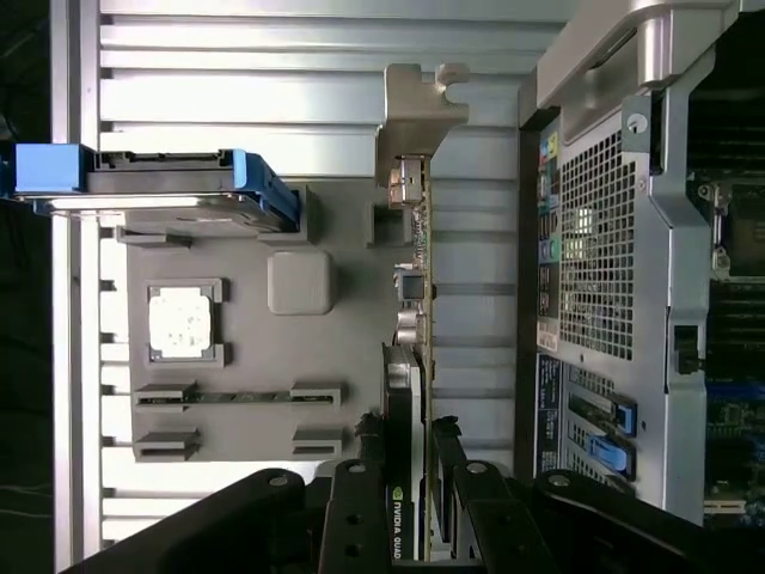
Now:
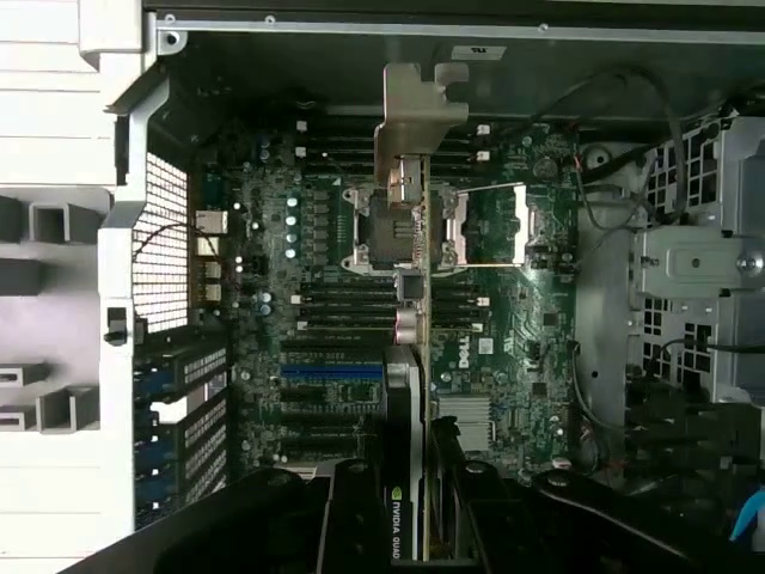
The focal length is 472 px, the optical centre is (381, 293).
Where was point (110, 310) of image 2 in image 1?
[678, 328]
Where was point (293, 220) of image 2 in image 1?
hidden
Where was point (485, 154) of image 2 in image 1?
out of view
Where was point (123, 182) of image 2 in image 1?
[657, 171]
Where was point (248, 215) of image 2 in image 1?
hidden
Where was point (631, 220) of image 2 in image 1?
out of view
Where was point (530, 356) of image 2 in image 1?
out of view
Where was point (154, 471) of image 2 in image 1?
hidden
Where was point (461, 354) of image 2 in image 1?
out of view
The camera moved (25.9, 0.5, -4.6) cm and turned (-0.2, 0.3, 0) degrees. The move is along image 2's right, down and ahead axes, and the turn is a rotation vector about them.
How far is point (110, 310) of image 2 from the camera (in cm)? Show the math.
Match in image 1: (678, 328)
Lens distortion: small
Corrected for the turn = (678, 328) rotated by (0.2, -0.3, 0) degrees = (674, 326)
Parallax in x = 674 - 110 = 564 px
Pixels from centre = 674 - 381 = 293 px
Depth = (focal length * move right - pixels from centre * move ahead) / parallax = (472 * 25.9 - 293 * (-4.6)) / 564 = (12224.8 - (-1347.8)) / 564 = 13572.6 / 564 = 24.1 cm
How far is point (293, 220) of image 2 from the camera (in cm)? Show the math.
Match in image 1: hidden, so can't triangulate
Estimated depth ~ 38.0 cm
